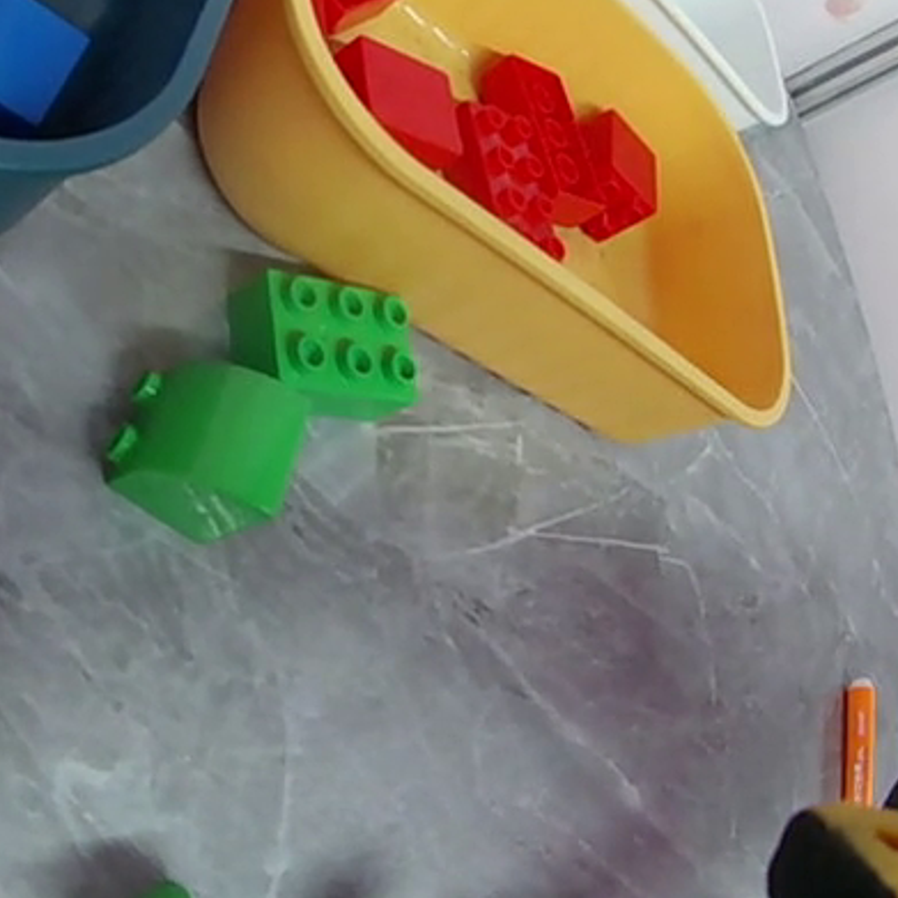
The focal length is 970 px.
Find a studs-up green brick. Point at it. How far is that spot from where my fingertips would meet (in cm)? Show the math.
Where the fingertips would meet: pixel (391, 875), depth: about 9.0 cm
Studs-up green brick: pixel (334, 343), depth: about 25.2 cm
Ahead = object depth - fingertip depth = 25.2 - 9.0 = 16.2 cm
Right of the fingertips: about -1.1 cm
Down from the fingertips: about -6.4 cm
Distance = sqrt(ahead^2 + right^2 + down^2) = sqrt(16.2^2 + (-1.1)^2 + (-6.4)^2) = 17.5 cm
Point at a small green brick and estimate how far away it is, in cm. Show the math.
Pixel: (207, 449)
Edges: (126, 423), (290, 477)
Size in pixels = sqrt((290 - 126)^2 + (477 - 423)^2) = 173 px
Physical size: about 4.0 cm
Depth = focal length * physical size / size in pixels = 970 * 4.0 / 173 = 22.4 cm
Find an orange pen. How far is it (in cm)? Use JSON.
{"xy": [864, 697], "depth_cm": 44.8}
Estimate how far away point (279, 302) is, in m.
0.245
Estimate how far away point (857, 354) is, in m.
0.623
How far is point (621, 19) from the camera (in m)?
0.350
